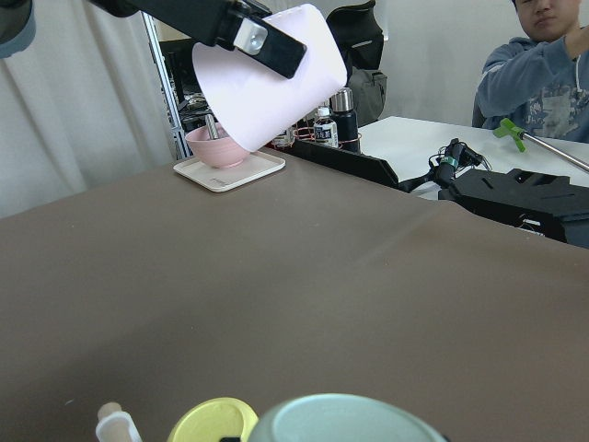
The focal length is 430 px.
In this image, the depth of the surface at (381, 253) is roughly 682 millimetres.
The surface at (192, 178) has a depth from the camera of 1134 millimetres.
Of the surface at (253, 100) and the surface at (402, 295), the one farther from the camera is the surface at (402, 295).
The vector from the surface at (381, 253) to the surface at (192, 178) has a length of 634 millimetres.
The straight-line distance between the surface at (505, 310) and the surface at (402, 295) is 127 millimetres.
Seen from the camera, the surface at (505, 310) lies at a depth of 524 millimetres.
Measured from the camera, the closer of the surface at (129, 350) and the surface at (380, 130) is the surface at (129, 350).
